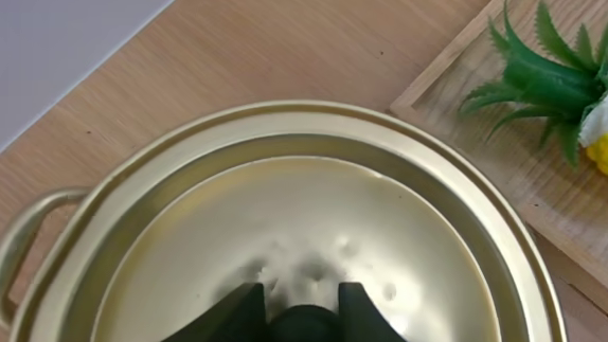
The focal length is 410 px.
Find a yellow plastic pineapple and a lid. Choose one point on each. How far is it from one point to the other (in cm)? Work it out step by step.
Yellow plastic pineapple: at (598, 108), depth ≈ 18.1 cm
Lid: at (300, 198), depth ≈ 14.6 cm
Gap across the image ≈ 13.4 cm
Depth gap = 18.1 − 14.6 = 3.5 cm
Straight-line distance = √(gap across the image² + depth gap²) = √(13.4² + 3.5²) = 13.8 cm
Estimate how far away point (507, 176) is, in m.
0.218
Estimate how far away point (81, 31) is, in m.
0.240
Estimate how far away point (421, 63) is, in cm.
24.1
